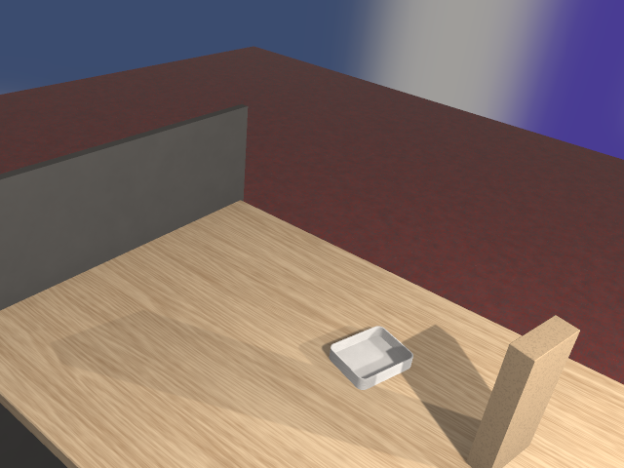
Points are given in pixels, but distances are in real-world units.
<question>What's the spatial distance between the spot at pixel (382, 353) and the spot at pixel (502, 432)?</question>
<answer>about 12 in</answer>
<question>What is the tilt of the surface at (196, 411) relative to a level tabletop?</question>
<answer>about 0 deg</answer>
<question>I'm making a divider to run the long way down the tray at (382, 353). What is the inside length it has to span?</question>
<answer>about 5 in</answer>
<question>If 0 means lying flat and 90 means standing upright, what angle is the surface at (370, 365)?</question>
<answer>about 0 deg</answer>
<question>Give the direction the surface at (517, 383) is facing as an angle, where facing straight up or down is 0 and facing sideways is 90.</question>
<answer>about 90 deg</answer>
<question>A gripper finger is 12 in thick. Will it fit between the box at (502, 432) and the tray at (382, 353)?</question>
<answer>no</answer>
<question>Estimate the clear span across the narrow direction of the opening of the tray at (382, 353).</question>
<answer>about 4 in</answer>
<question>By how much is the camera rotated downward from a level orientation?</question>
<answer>about 31 deg</answer>
